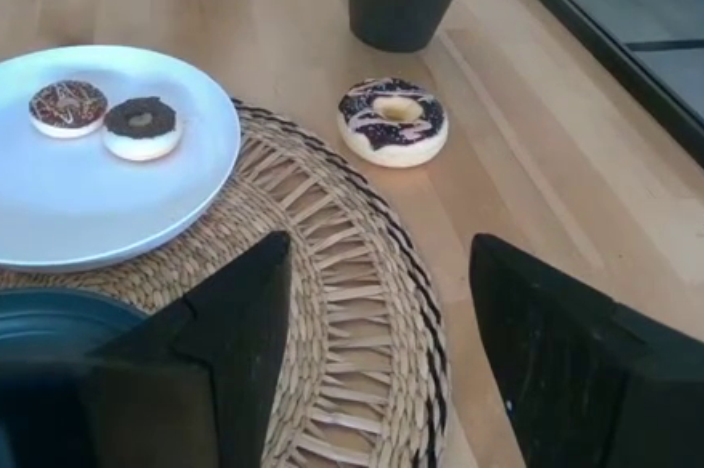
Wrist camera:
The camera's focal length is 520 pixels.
With the camera unmoved, the horizontal direction the white plate near (x=28, y=201) must move in to be centred is right.
The vertical direction in the picture that takes the white plate near (x=28, y=201) to the brown drizzled donut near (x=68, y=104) is up.
For it to be horizontally centred in the picture, the brown drizzled donut would have to travel to the right.
